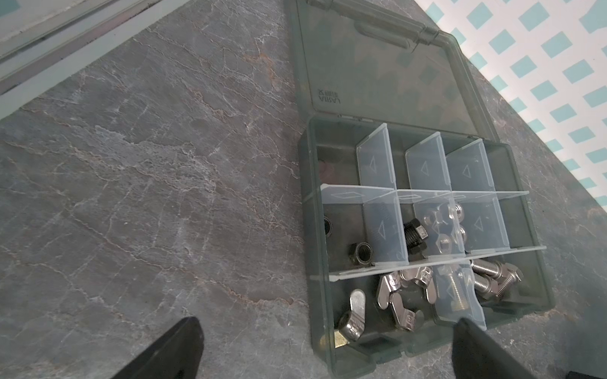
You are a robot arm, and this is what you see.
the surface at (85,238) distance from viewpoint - 19.0 cm.
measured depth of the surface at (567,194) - 44.2 cm.
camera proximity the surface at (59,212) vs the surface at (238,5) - The surface at (59,212).
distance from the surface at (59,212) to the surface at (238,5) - 24.8 cm.
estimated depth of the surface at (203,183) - 22.6 cm.
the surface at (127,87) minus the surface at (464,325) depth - 14.5 cm.
